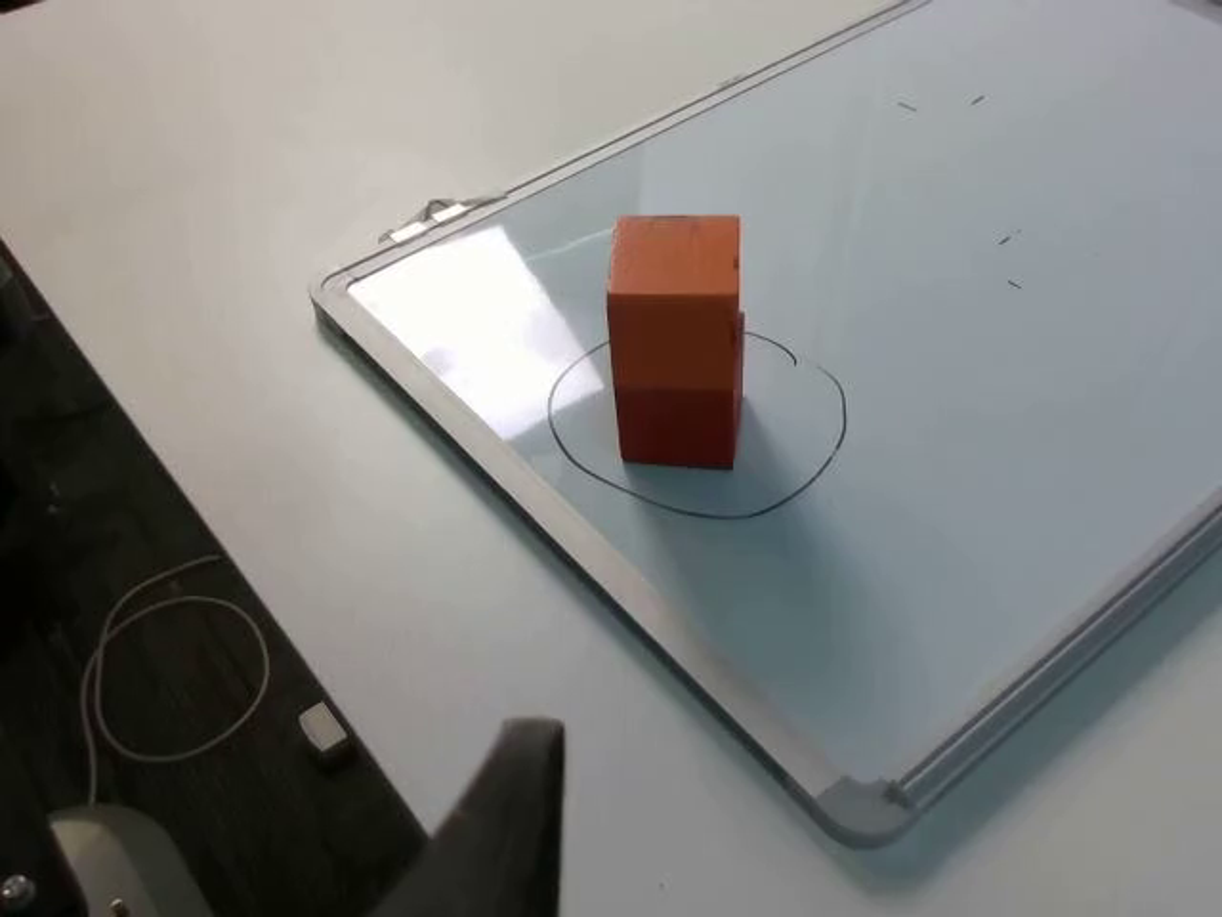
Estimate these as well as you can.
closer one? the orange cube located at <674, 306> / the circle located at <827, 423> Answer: The orange cube, I think.
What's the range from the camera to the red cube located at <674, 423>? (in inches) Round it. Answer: Roughly 19 in.
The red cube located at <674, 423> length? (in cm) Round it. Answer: Somewhere around 11 cm.
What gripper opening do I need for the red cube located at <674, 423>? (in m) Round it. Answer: About 0.05 m, judging by the image.
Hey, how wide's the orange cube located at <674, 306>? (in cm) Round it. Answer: 5 cm or so.
